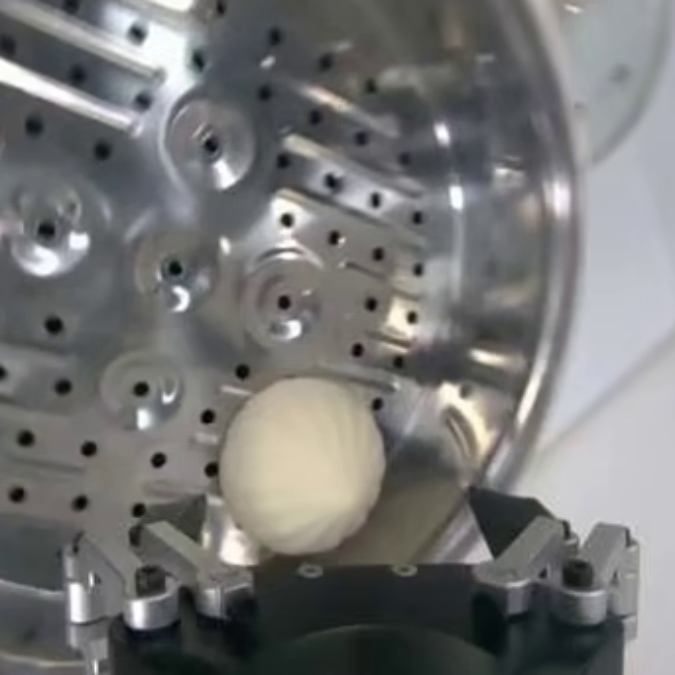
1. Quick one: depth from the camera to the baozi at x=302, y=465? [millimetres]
Roughly 274 millimetres from the viewpoint.
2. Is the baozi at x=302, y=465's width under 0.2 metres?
Yes
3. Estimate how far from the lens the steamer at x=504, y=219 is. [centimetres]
Its depth is about 28.5 centimetres.
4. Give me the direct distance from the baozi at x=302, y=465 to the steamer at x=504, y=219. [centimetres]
roughly 13.9 centimetres
